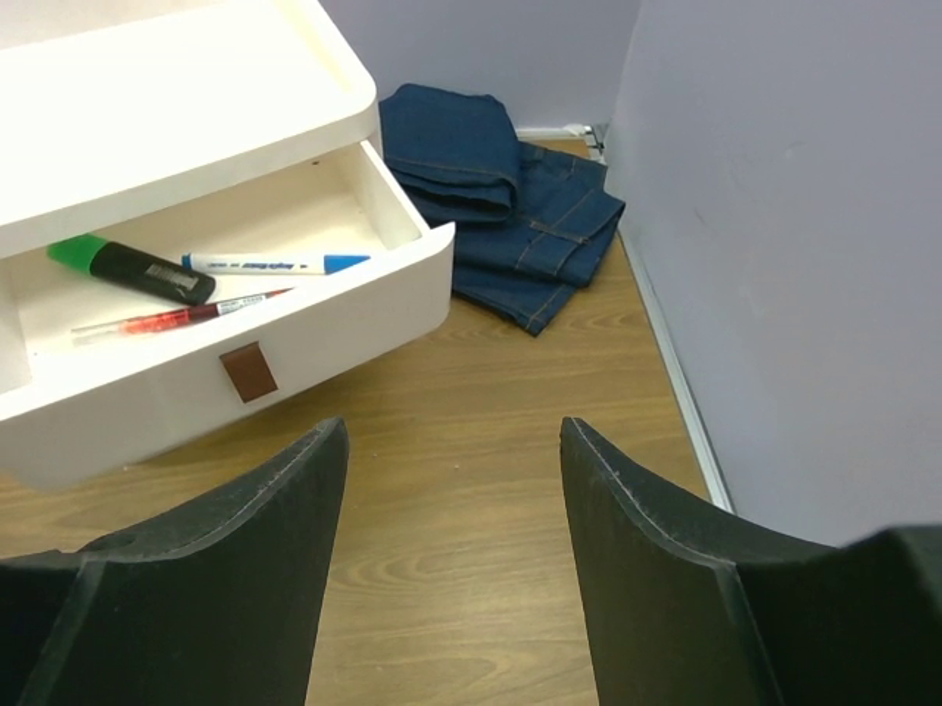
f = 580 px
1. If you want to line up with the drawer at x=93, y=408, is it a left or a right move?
For the drawer at x=93, y=408, it's left.
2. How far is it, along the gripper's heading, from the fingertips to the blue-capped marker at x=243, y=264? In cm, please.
Close to 21.2cm.
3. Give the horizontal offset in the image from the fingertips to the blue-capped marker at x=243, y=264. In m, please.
0.146m left to line up with the blue-capped marker at x=243, y=264.
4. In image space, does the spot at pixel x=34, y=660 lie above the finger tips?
No.
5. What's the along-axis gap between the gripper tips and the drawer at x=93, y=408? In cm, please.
The drawer at x=93, y=408 is 7.8cm ahead.
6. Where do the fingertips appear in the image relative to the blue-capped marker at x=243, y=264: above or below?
In the image, the fingertips are below the blue-capped marker at x=243, y=264.
